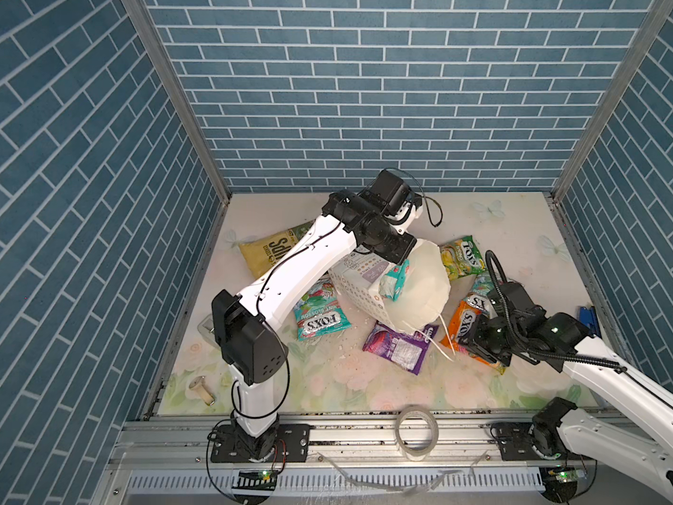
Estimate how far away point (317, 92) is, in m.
0.977
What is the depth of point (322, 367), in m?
0.860
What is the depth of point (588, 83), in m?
0.960
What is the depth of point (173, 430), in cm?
78.3
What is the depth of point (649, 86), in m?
0.860
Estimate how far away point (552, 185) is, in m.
1.260
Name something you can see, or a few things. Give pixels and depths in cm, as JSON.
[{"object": "small beige spool", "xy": [198, 384], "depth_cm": 81.2}, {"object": "clear tape roll", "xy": [415, 452], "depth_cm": 70.8}]
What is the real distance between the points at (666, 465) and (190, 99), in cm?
126.7
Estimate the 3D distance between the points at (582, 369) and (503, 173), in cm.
80.7
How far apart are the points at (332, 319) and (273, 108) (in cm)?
61.8
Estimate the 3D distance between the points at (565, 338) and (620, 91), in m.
0.776
